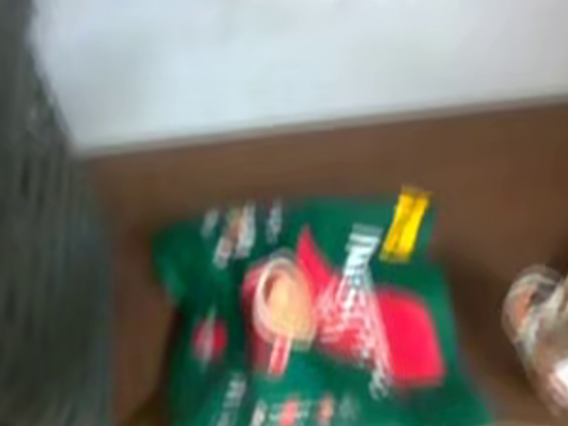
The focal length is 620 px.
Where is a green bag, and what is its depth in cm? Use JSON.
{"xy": [319, 381], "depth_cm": 38.2}
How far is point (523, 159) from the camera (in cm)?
57.7
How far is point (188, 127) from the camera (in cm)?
60.4
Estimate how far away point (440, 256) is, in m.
0.524
